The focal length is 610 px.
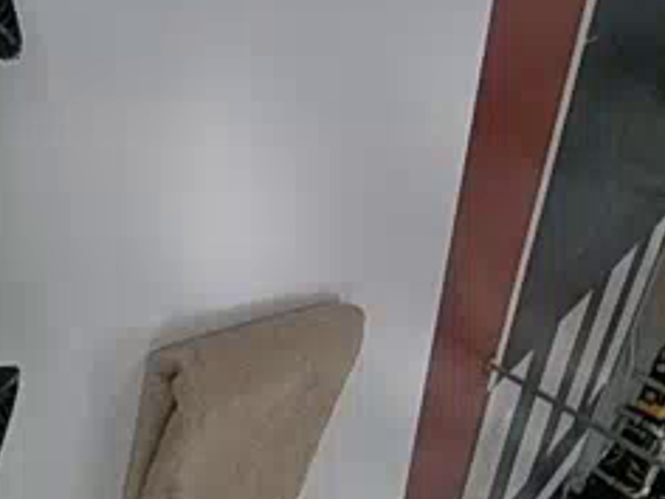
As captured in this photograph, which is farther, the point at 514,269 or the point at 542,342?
the point at 542,342

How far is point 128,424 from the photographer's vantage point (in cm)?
34.0

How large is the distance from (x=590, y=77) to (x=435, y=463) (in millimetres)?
2169

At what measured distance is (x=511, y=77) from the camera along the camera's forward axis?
2.374 metres

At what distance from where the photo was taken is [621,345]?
251.51 inches

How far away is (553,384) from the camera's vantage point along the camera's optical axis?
4955 millimetres

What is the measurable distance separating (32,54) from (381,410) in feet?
1.545

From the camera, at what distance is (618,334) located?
19.877ft

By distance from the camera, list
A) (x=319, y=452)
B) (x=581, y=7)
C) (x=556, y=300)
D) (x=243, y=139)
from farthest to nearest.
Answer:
1. (x=556, y=300)
2. (x=581, y=7)
3. (x=319, y=452)
4. (x=243, y=139)

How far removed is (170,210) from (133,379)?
0.100 metres

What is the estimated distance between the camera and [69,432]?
0.308 metres

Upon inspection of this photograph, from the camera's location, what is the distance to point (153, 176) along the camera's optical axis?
0.281 metres

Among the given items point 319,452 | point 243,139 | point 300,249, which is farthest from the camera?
point 319,452

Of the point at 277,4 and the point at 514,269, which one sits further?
the point at 514,269

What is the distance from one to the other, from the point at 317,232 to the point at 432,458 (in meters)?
3.320

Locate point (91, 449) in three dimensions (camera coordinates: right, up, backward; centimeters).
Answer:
(-13.2, -10.9, -32.6)

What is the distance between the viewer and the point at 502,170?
8.721 ft

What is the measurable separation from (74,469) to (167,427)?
0.053m

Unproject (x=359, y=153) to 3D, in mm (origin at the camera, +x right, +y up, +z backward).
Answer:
(16, 63, -399)

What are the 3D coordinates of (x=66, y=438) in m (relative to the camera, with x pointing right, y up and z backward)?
(-0.138, -0.098, -0.308)

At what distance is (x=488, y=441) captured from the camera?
4.097m

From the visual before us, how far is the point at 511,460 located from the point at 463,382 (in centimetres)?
176.6

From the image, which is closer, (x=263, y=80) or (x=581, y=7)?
(x=263, y=80)
